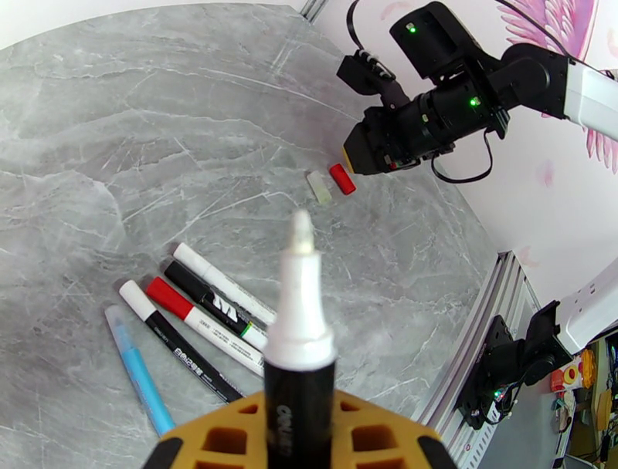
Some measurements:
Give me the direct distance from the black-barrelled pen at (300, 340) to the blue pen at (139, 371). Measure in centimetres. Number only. 20.1
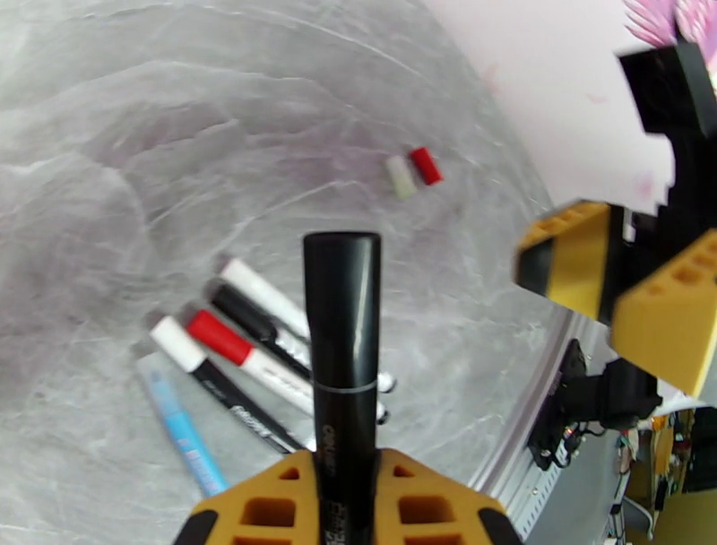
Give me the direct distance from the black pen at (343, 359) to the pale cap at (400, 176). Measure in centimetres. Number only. 28.7
